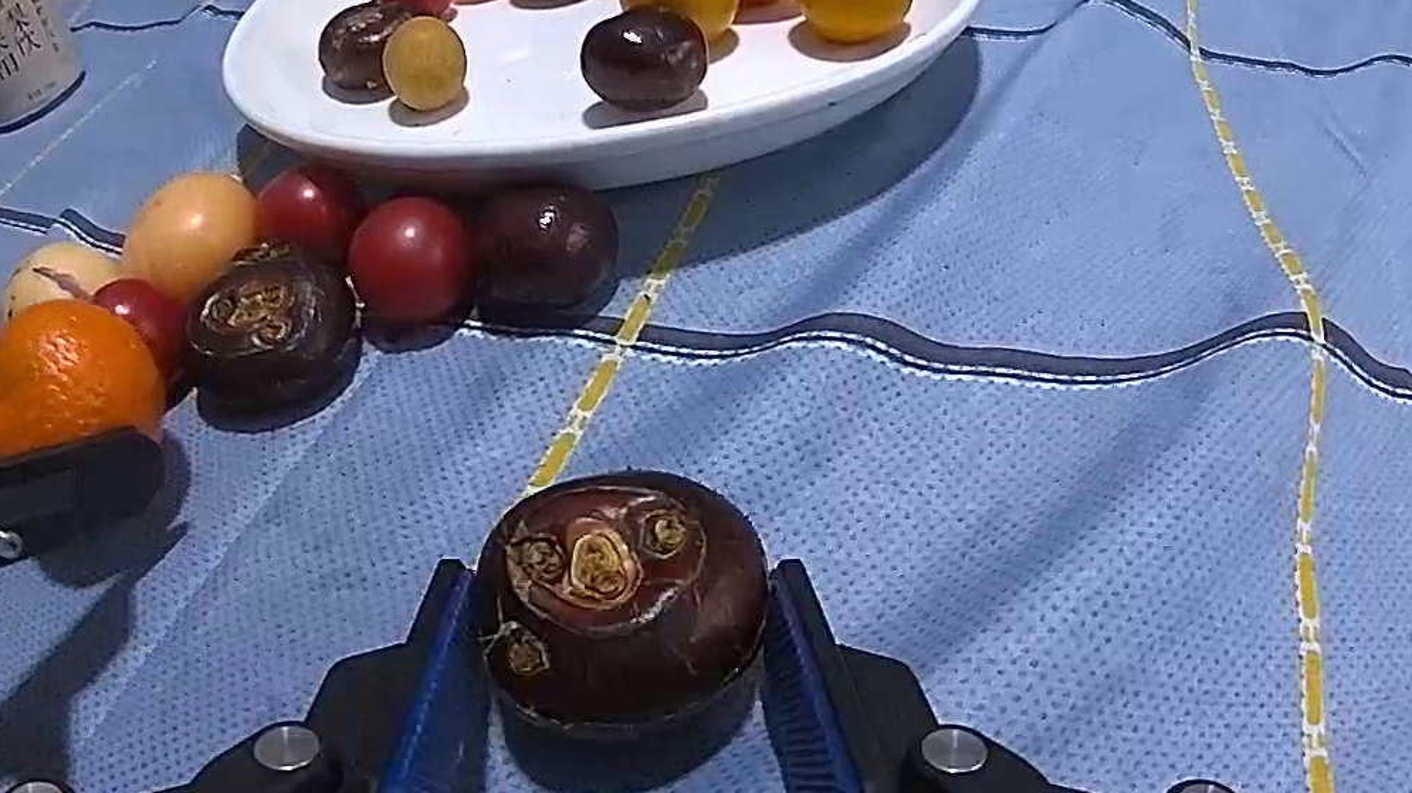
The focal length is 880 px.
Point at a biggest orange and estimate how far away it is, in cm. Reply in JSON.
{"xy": [63, 366], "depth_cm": 14.6}
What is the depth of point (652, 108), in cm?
23.4
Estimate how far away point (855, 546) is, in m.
0.14
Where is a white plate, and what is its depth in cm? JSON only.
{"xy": [757, 117], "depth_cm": 18.4}
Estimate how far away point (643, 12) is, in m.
0.23
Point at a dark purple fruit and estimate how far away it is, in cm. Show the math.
Pixel: (637, 60)
Opposite edges: (581, 58), (707, 58)
Size in the image = 707 − 581 = 126 px
True size ≈ 3.4 cm
Depth = focal length × true size / size in the image = 880 × 3.4 / 126 = 23.7 cm
